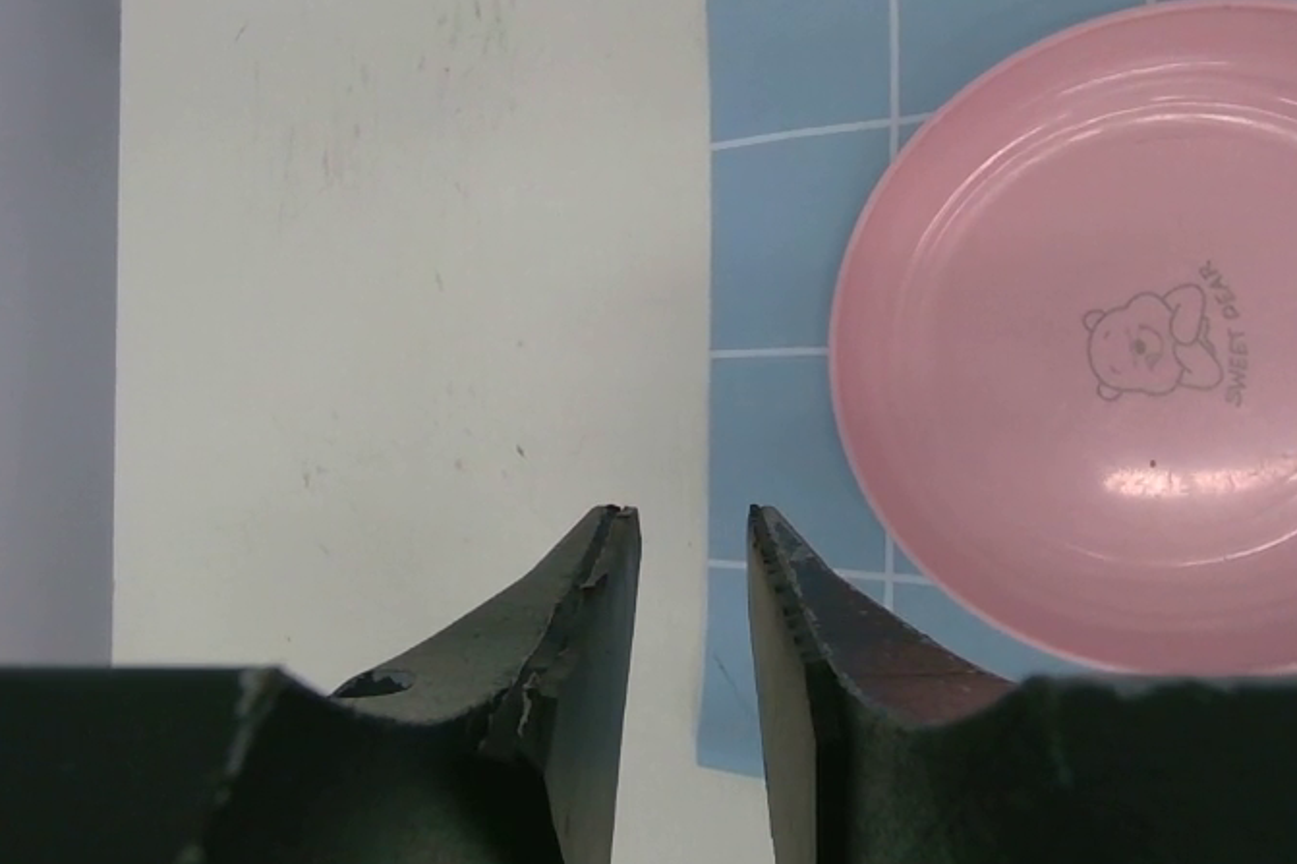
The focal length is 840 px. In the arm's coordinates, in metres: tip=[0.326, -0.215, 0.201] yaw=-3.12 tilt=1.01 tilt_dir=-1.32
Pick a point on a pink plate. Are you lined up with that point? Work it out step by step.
Pink plate: at (1166, 337)
Where the gripper would land if it went straight down: (856, 513)
Error right in the picture ≈ 0.103 m
Error up in the picture ≈ 0.056 m
Picture right, in the arm's axes = (cos(yaw), sin(yaw)) = (cos(-3.12), sin(-3.12)) = (-1.000, -0.022)
Picture up, in the arm's axes = (-sin(yaw), cos(yaw)) = (0.022, -1.000)
Move = error right × picture right + error up × picture up = 0.103 × (-1.000, -0.022) + 0.056 × (0.022, -1.000) = (-0.102, -0.058) m
Goal = tip + move = (0.326, -0.215) + (-0.102, -0.058) = (0.224, -0.273) m
Length of the move = √((-0.102)² + (-0.058)²) = 0.117 m
Lined up (within 0.02 m)? 0.117 ≥ 0.02, so no
